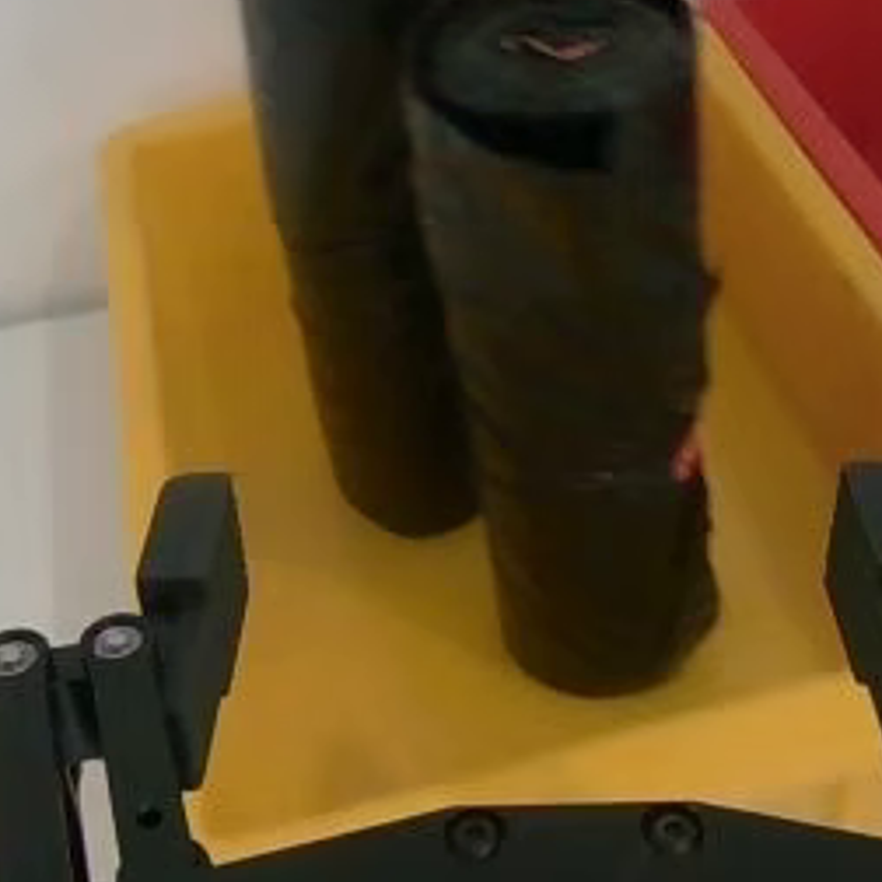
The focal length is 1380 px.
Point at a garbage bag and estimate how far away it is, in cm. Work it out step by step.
Pixel: (572, 341)
Edge pixels: (451, 341), (702, 323)
Size in the image = √((702 - 451)² + (341 - 323)²) = 252 px
Actual size ≈ 4.7 cm
Depth = focal length · actual size / size in the image = 1380 · 4.7 / 252 = 25.7 cm
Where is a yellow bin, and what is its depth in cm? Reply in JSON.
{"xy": [810, 323], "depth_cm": 35.8}
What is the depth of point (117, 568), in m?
0.365
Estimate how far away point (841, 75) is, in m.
0.448
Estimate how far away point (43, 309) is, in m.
0.428
